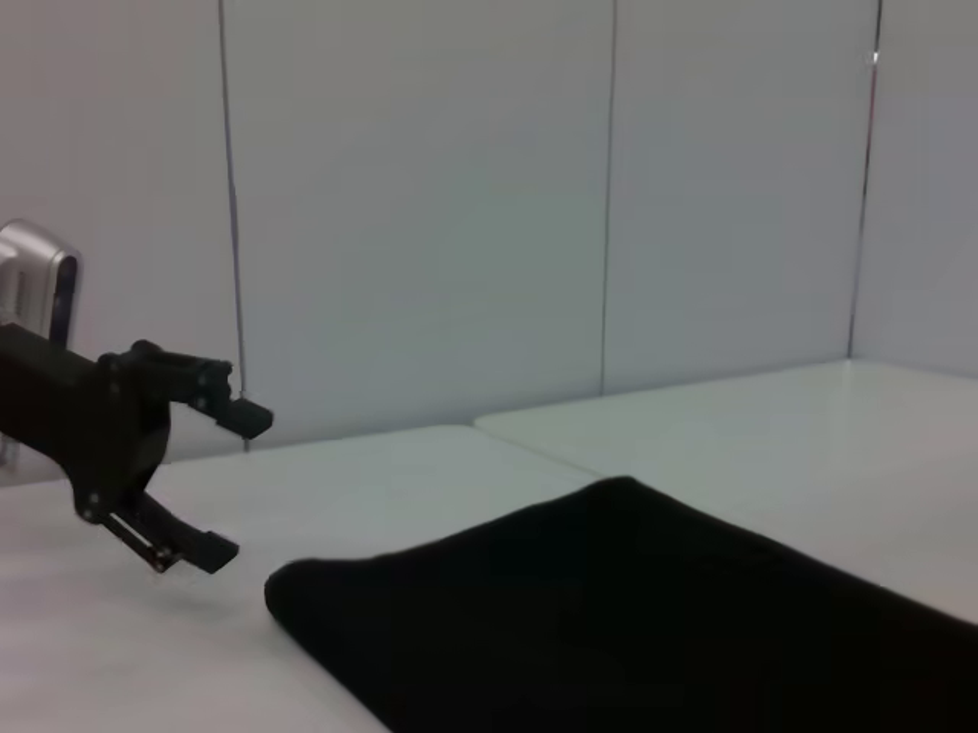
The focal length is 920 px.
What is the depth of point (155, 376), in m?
0.438
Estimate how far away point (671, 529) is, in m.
0.602
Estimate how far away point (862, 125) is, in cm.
112.9
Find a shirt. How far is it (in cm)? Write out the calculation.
Position in the image: (642, 626)
Edges: (266, 604), (925, 604)
Size in the image = 925 - 266 = 659 px
Real size ≈ 34.7 cm
Depth = focal length * real size / size in the image = 920 * 34.7 / 659 = 48.4 cm
